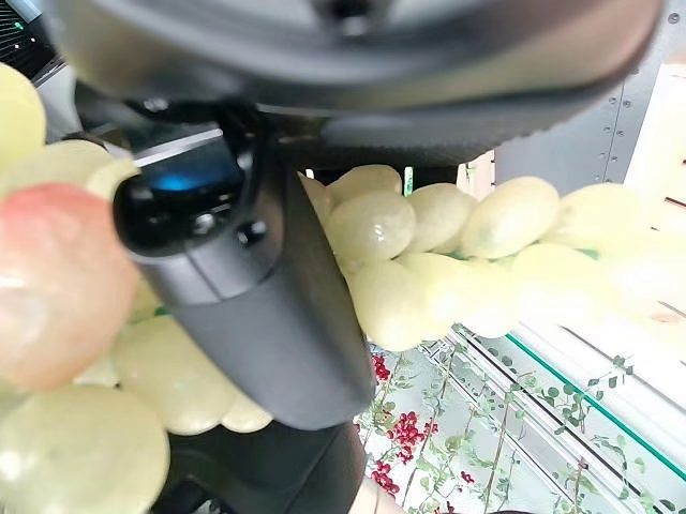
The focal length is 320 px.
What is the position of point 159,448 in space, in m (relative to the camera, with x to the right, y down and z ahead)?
(-0.039, 0.039, 0.068)

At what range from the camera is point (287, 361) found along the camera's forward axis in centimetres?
6.9

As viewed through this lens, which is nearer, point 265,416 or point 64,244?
point 64,244

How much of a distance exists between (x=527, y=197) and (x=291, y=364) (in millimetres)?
84

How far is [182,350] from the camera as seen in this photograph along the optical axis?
0.077 m

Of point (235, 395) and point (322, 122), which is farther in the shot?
point (235, 395)

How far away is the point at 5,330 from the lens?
0.180 feet

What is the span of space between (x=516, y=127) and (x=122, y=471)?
9.8 centimetres

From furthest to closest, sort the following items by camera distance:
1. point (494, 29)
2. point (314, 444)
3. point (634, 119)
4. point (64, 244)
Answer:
point (634, 119), point (314, 444), point (64, 244), point (494, 29)

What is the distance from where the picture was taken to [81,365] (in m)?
0.064

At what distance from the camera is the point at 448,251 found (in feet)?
0.346

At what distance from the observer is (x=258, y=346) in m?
0.065

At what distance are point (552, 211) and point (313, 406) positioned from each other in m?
0.091

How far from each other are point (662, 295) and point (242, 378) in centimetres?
12.1

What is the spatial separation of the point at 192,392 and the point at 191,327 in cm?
2.4

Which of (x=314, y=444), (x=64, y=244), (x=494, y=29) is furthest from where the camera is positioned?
(x=314, y=444)

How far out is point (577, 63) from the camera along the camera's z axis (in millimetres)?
45

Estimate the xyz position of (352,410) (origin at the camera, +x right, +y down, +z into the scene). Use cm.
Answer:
(0.3, 3.8, 8.5)

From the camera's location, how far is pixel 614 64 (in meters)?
0.047

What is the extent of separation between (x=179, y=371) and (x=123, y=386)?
12 millimetres

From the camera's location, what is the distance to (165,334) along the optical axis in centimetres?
7.7

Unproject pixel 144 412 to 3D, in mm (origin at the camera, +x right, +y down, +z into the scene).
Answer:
(-43, 32, 69)

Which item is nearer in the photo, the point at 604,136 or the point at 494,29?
the point at 494,29
